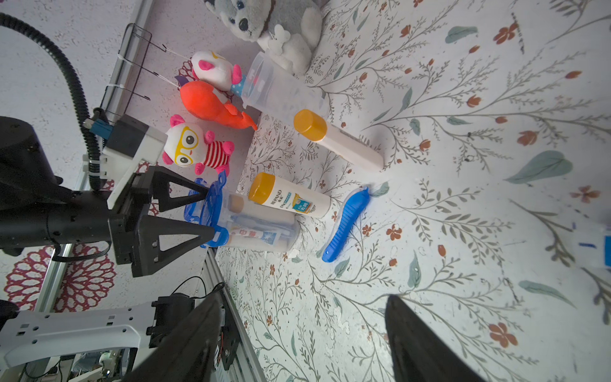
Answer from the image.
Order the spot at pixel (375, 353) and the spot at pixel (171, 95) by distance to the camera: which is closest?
spot at pixel (375, 353)
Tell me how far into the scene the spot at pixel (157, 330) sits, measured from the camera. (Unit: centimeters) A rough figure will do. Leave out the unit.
41
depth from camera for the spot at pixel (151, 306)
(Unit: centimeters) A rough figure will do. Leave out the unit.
42
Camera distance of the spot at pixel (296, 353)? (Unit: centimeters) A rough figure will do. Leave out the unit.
30
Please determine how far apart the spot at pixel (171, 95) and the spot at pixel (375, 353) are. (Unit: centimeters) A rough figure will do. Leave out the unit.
74
